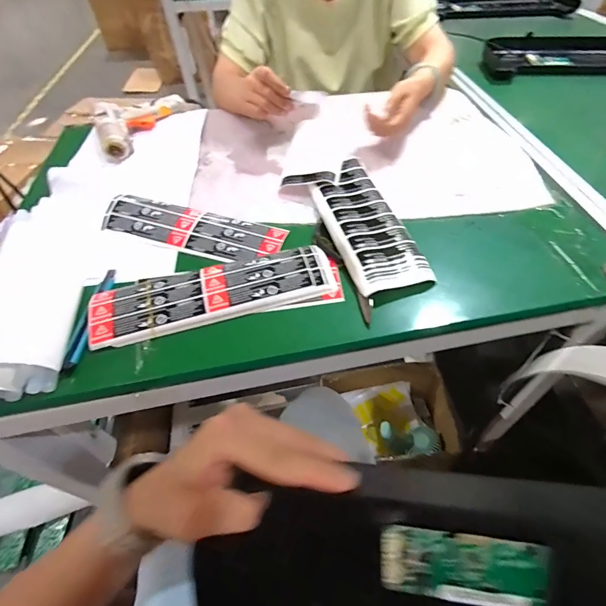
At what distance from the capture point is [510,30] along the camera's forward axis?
1162 millimetres

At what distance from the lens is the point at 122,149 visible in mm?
641

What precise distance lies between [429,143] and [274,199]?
0.304 meters

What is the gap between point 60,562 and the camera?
10.00 inches

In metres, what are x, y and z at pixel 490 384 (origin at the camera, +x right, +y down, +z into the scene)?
(0.548, 0.236, 1.046)

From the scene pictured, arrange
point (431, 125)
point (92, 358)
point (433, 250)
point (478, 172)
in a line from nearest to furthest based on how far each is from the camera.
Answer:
point (92, 358)
point (433, 250)
point (478, 172)
point (431, 125)

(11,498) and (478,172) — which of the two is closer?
(478,172)

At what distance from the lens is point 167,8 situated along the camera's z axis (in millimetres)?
1525

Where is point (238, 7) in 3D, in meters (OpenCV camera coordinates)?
(-0.129, -0.596, 0.720)

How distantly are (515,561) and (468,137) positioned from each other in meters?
0.629

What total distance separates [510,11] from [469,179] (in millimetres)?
1089

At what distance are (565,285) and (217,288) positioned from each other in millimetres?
411

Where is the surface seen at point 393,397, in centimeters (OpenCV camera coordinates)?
(27.2, 28.0, 109.3)

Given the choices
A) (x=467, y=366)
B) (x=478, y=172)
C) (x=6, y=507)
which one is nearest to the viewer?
(x=478, y=172)

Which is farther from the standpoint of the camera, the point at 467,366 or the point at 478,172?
the point at 467,366

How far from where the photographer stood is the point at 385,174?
54.7cm

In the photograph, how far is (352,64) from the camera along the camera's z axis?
0.800 m

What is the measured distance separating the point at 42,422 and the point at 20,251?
232 millimetres

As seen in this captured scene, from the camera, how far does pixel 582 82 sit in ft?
2.244

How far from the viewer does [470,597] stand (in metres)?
0.235

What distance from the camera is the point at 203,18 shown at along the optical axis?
1858 mm

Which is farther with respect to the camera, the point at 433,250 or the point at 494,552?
the point at 433,250

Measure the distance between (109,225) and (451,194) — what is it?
0.492 metres
